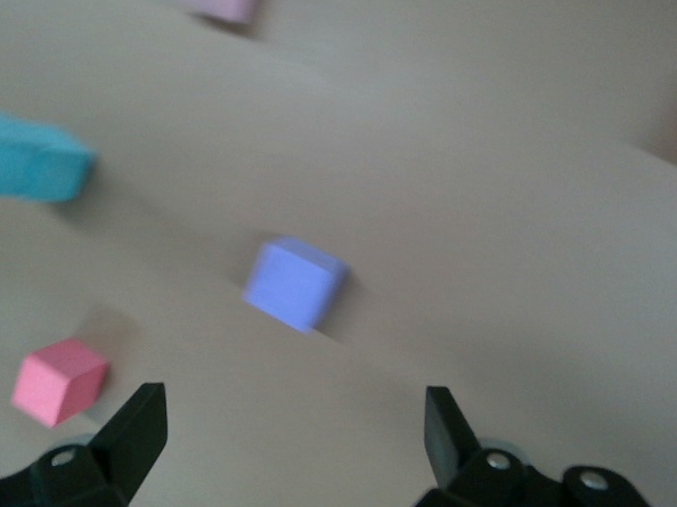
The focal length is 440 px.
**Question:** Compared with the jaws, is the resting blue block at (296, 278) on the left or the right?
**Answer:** Left

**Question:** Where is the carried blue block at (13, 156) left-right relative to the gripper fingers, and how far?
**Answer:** 29.3 centimeters left

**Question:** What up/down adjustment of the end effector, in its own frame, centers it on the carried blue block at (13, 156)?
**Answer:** 10.5 centimeters up

